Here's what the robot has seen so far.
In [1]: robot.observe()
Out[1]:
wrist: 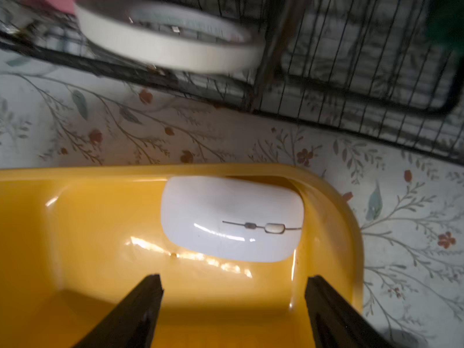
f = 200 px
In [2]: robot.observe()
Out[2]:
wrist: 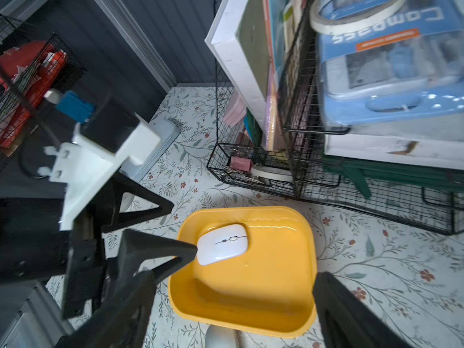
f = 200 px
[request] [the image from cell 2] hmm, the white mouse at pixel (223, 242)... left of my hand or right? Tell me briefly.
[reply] The white mouse at pixel (223, 242)? left.
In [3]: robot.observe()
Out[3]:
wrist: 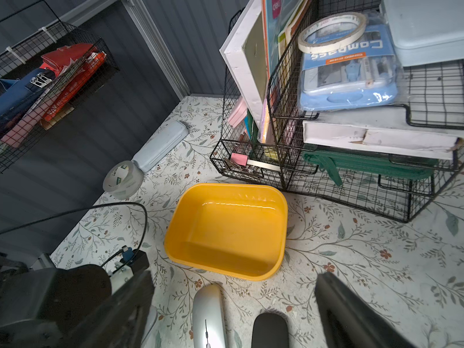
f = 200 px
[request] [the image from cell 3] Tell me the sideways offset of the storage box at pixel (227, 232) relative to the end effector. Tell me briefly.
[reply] Close to 2.3 cm left.
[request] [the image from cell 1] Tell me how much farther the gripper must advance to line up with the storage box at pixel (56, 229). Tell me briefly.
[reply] 6.7 cm more.
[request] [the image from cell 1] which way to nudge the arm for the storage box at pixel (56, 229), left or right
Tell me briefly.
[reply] Left, judging by the image.
